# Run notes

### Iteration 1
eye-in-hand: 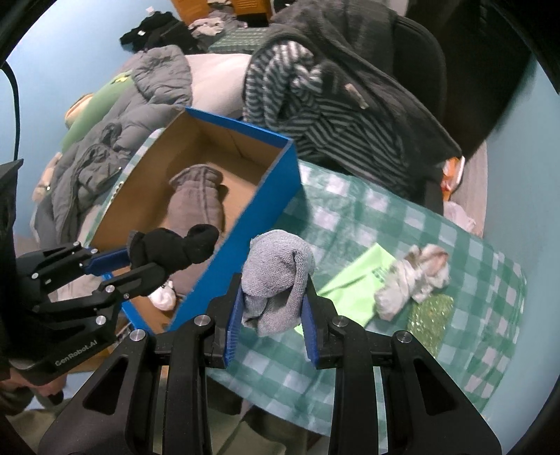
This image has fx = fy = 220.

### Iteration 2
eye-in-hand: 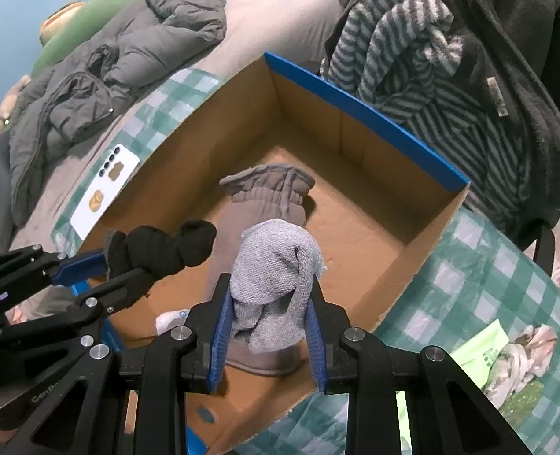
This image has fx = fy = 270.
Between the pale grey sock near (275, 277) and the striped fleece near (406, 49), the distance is 38.2 cm.
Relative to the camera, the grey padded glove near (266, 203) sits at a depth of 24.7 cm.
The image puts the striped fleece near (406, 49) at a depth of 29.5 cm.
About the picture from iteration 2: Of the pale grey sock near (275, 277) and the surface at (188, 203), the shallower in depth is the pale grey sock near (275, 277).
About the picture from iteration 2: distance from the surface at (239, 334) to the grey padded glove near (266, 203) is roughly 14.7 cm
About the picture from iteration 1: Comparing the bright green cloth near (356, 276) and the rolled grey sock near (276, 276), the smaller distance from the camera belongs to the rolled grey sock.
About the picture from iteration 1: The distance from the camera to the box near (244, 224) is 24.1 cm.
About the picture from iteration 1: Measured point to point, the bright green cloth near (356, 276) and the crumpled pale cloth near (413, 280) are 8.0 cm apart.
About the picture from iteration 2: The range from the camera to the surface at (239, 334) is 11.9 cm.
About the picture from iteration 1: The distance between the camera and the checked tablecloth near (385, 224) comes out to 29.5 cm.
